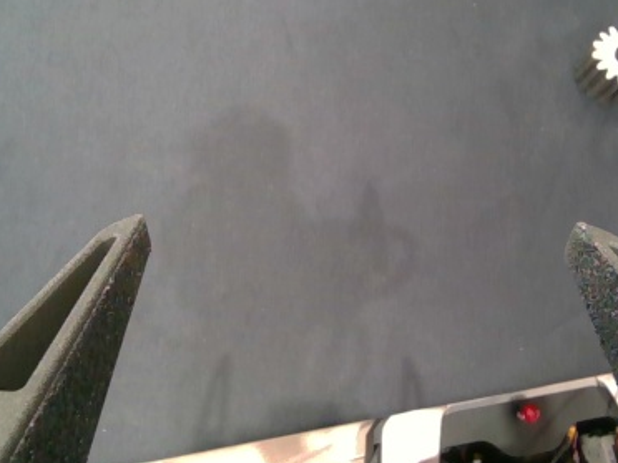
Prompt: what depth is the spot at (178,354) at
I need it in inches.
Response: Looks like 12 in.

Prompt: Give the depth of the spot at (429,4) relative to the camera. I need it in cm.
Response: The spot at (429,4) sits about 38 cm away.

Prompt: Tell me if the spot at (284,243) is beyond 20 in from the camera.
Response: No

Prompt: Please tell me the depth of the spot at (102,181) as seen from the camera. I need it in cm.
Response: It's 33 cm away.

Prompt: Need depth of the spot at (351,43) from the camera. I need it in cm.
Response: Maybe 37 cm.

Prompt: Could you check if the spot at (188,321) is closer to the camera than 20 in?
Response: Yes

